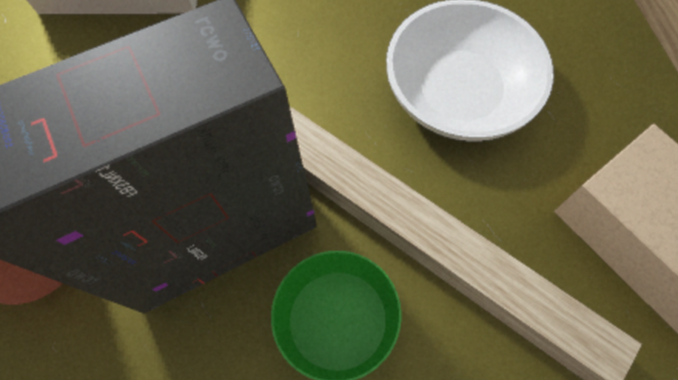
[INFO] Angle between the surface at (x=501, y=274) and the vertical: 90°
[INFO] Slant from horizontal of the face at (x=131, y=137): 0°
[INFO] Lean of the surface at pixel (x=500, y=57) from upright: 62°
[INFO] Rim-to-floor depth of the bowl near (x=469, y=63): 2.3 centimetres
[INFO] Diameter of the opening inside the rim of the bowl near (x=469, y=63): 9.7 centimetres
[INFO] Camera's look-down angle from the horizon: 68°
